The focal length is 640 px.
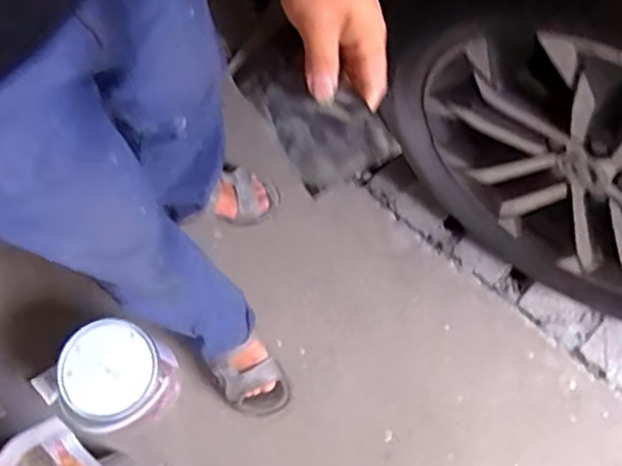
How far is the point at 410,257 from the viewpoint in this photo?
48.92 inches

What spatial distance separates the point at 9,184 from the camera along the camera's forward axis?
1.810 ft

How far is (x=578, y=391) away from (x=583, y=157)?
0.468 meters

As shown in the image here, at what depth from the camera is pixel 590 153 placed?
87.7cm

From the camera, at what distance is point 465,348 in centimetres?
115.5

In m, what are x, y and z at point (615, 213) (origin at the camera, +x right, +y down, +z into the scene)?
(0.447, -0.029, 0.939)

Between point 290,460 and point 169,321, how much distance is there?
369 millimetres

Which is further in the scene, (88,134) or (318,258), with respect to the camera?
(318,258)

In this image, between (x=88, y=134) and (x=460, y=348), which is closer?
(x=88, y=134)

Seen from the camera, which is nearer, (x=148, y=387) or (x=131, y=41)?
(x=131, y=41)

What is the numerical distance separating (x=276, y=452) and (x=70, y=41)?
795 mm

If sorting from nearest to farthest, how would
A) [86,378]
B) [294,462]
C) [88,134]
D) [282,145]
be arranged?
1. [282,145]
2. [88,134]
3. [86,378]
4. [294,462]

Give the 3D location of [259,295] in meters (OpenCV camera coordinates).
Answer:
(-0.098, 0.119, 1.211)

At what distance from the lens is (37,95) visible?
54.7cm

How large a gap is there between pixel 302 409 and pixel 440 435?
245 millimetres

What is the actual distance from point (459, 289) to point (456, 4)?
1.993ft

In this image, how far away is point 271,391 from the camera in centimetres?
109.8

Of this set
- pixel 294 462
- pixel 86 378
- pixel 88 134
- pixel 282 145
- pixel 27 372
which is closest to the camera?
pixel 282 145

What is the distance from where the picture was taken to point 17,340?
1.264 metres

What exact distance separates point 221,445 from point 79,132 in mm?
682

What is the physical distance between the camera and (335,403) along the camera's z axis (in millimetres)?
1143

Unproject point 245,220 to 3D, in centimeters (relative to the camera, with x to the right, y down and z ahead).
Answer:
(-12.8, -2.5, 123.7)

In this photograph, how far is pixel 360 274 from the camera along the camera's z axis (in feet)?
3.985
